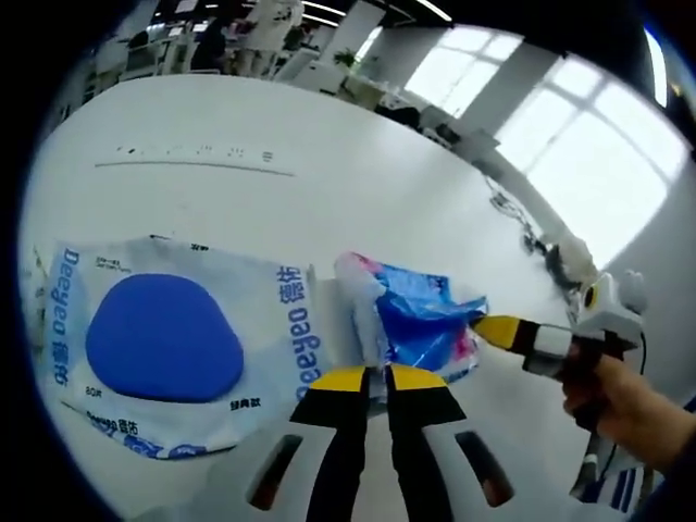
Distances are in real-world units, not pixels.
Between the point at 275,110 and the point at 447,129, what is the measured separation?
2.204m

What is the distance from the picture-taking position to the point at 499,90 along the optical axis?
5.883ft

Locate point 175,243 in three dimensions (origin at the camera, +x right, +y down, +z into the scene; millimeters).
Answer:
(-128, -17, 111)

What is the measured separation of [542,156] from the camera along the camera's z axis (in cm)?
156.9

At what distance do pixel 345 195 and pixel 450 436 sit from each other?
0.855 ft

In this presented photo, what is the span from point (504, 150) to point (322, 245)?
2.575m

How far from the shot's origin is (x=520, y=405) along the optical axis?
0.637 ft

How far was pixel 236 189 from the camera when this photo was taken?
0.189 m

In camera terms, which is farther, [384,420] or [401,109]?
[401,109]

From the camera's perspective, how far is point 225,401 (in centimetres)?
8.8

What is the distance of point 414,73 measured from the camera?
294.8 cm

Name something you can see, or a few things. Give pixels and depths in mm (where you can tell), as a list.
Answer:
- white table [326,185]: 261 mm
- small blue packet [420,321]: 143 mm
- wipes pack [163,343]

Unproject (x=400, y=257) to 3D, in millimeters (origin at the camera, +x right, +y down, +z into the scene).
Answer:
(32, -12, 244)

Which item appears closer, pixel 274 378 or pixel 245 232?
pixel 274 378

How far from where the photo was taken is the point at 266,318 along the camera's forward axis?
0.415 feet

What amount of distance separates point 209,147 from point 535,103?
2.791 metres

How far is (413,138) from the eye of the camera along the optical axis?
715 mm

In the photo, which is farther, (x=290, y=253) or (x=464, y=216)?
(x=464, y=216)
